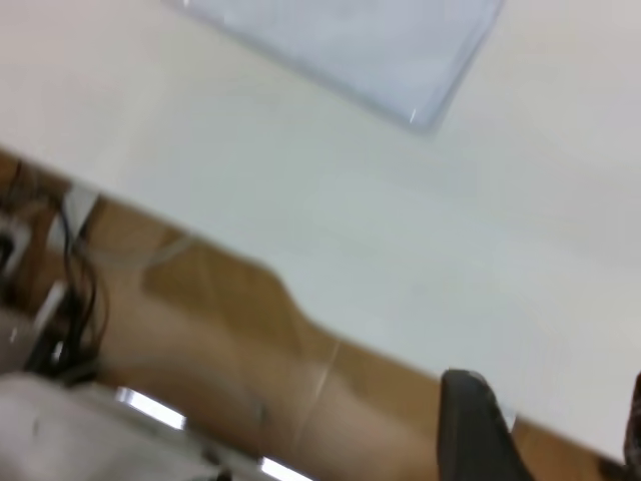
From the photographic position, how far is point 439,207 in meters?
0.458

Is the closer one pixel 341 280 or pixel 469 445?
pixel 469 445

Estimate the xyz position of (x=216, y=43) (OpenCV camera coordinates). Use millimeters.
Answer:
(-81, -167, 506)

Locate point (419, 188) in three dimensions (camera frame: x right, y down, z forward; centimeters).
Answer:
(7.9, -4.3, 46.3)

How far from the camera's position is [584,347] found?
42.6 cm

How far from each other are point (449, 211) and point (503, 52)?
134 mm

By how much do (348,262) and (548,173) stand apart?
6.37 inches

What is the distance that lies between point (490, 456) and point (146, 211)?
1.408 ft

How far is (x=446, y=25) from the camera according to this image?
484 mm

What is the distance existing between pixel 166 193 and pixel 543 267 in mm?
290

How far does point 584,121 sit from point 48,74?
432 mm

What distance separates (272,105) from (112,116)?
133mm

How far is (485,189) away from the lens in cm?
45.7

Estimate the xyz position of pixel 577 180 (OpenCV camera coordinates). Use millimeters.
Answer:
(192, -48, 451)

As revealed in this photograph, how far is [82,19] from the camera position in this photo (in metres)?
0.524

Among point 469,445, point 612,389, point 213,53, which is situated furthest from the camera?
point 213,53

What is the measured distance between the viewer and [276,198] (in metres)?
0.473

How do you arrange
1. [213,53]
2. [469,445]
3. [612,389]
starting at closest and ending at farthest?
[469,445] < [612,389] < [213,53]

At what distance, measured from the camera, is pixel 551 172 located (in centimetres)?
45.4

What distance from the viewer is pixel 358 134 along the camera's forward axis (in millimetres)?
476

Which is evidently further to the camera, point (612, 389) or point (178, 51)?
point (178, 51)

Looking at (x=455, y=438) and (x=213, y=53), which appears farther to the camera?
(x=213, y=53)

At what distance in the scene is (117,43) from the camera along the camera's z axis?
1.694 ft
